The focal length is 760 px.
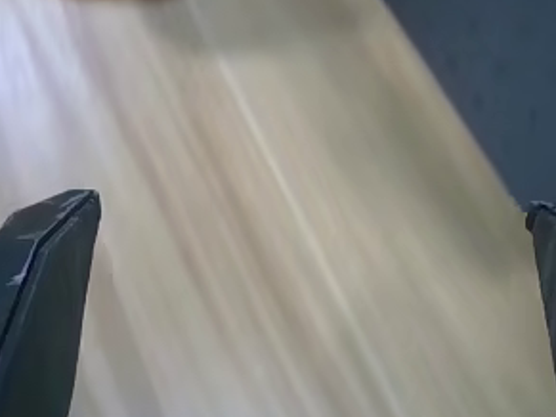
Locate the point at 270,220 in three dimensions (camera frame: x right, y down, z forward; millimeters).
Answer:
(-3, 5, 310)

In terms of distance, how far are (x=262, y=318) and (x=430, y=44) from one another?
0.531ft

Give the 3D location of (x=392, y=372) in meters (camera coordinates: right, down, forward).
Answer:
(0.043, 0.061, 0.286)

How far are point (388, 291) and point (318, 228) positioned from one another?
38 millimetres

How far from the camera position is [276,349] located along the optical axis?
28.2 centimetres

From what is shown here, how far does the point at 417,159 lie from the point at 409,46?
69 millimetres

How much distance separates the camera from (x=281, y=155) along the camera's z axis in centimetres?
32.8

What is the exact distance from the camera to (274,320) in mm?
287

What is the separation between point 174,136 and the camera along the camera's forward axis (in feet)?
1.055

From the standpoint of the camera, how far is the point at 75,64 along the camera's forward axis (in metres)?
0.331

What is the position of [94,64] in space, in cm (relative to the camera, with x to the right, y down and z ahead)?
(-8.2, -6.4, 33.4)

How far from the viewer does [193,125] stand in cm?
32.7

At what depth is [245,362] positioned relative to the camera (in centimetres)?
27.7

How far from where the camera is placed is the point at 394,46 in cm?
37.5

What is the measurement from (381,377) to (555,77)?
5.33 inches

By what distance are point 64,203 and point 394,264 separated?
20.9 centimetres

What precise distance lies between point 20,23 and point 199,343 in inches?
6.65

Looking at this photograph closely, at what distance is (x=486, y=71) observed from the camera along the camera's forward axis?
33.3 cm

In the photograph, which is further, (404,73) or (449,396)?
(404,73)
